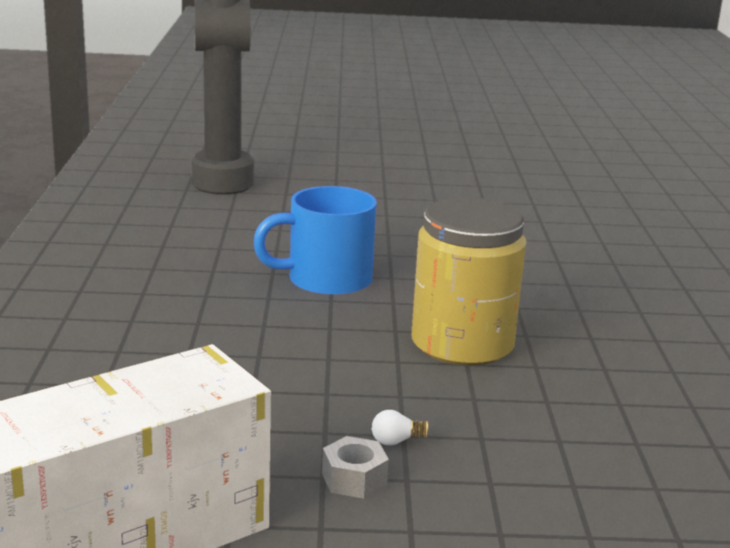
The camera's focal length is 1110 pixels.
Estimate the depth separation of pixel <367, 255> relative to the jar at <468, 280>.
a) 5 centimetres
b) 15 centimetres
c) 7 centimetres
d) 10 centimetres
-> b
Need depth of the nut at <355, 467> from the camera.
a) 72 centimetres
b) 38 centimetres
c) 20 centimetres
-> a
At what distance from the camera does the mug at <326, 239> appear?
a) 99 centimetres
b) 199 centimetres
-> a
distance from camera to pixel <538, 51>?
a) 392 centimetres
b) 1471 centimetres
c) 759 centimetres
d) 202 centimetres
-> d
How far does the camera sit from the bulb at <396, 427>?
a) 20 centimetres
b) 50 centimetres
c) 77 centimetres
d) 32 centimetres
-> c
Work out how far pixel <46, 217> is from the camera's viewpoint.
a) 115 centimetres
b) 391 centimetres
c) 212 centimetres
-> a
